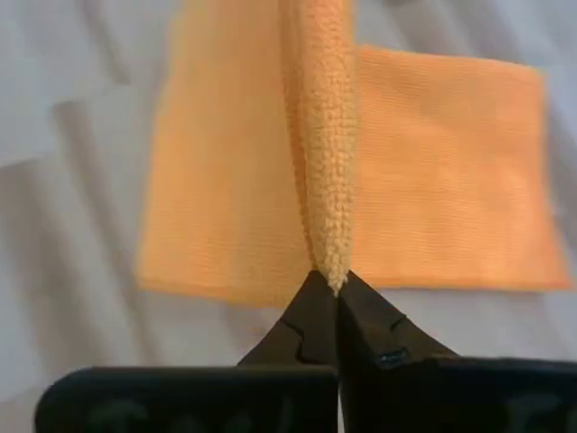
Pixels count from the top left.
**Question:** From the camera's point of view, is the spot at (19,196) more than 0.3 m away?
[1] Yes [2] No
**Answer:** 2

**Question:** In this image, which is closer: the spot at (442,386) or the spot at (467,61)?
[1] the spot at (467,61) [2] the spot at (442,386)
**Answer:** 2

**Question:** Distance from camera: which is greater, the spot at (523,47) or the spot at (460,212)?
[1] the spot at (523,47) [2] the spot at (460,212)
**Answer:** 1

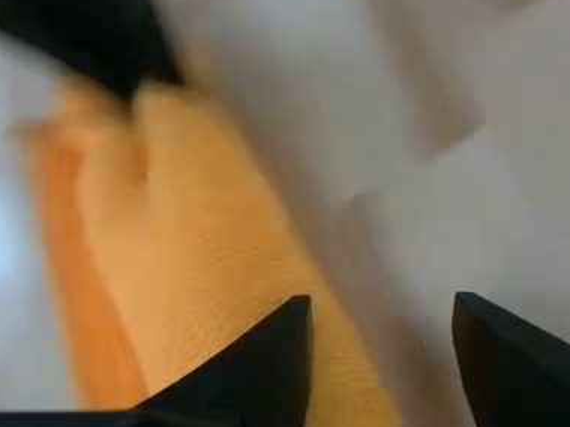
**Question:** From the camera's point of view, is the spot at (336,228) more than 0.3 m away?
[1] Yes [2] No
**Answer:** 2

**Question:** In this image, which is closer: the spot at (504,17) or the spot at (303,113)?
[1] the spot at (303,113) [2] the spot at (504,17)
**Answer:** 2

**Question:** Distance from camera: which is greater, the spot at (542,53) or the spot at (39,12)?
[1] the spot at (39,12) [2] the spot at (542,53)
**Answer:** 1

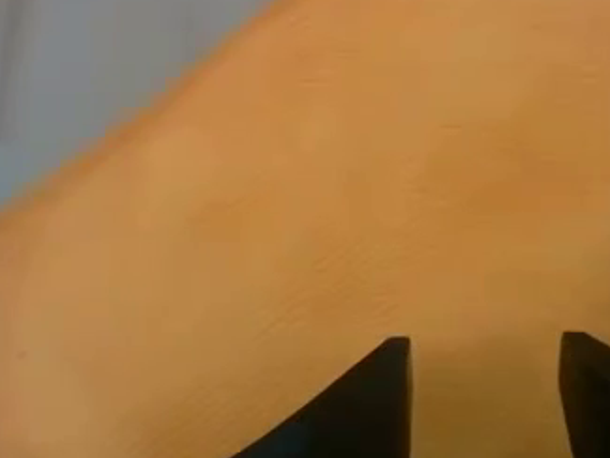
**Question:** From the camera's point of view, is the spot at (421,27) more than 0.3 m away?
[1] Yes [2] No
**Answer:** 2

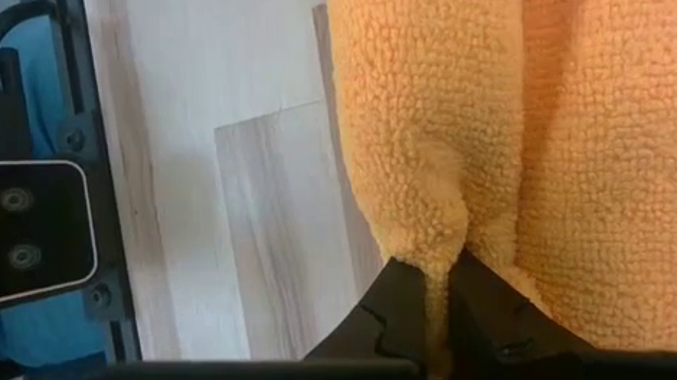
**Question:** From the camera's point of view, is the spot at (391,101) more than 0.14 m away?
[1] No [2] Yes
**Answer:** 1

